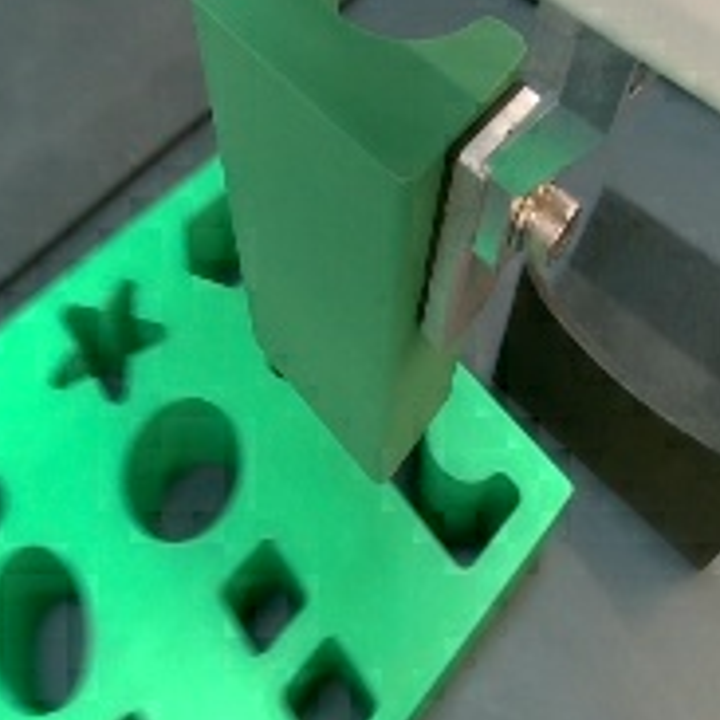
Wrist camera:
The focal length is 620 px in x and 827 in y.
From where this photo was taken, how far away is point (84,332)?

~30.7 cm

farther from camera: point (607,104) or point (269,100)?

point (269,100)

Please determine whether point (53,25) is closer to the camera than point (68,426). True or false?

false

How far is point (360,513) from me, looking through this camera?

~25.3 cm

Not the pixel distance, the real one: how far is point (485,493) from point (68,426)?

~18.5 cm

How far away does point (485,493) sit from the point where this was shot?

~27.1 cm

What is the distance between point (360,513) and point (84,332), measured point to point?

~16.2 cm

